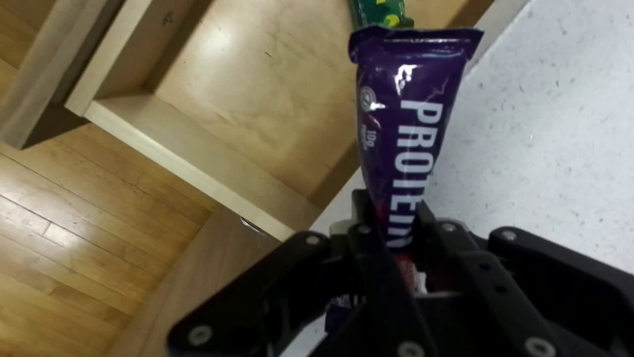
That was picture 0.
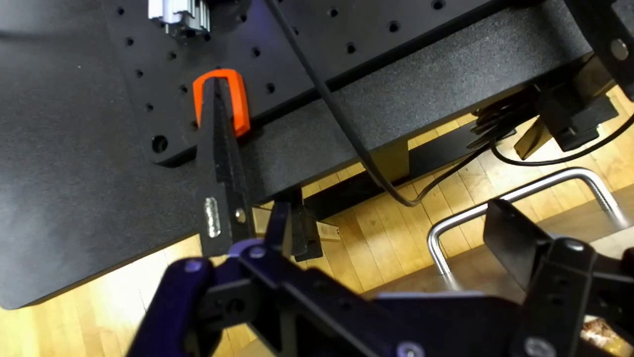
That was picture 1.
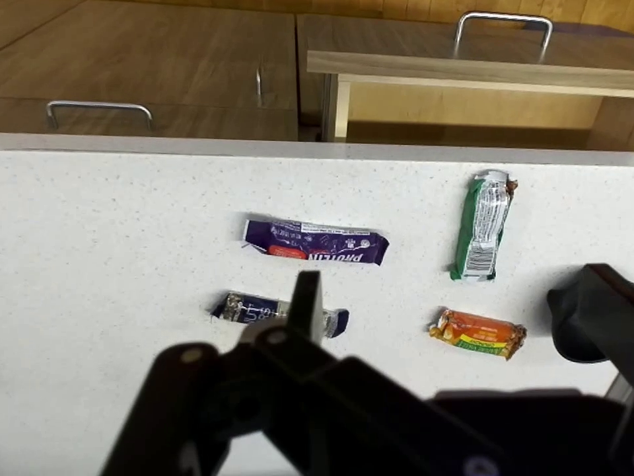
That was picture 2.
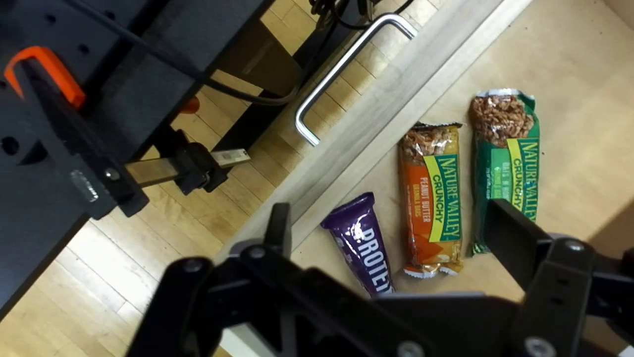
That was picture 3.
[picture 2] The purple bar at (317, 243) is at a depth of 48.6 cm.
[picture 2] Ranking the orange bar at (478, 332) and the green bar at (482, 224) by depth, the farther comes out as the orange bar.
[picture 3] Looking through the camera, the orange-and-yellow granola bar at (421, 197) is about 28.1 cm away.
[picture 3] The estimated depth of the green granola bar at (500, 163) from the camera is 26.5 cm.
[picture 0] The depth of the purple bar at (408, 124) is 12.0 cm.
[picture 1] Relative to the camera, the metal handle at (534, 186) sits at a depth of 22.1 cm.
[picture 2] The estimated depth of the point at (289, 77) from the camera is 73.7 cm.
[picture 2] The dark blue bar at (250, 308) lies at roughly 54.6 cm from the camera.
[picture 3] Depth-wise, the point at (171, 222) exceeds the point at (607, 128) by 79.2 cm.
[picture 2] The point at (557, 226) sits 51.6 cm from the camera.
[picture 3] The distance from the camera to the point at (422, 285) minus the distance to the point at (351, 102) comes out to -68.2 cm.
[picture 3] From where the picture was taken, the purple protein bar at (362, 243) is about 28.7 cm away.
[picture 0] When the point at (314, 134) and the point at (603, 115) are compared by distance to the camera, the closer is the point at (603, 115).
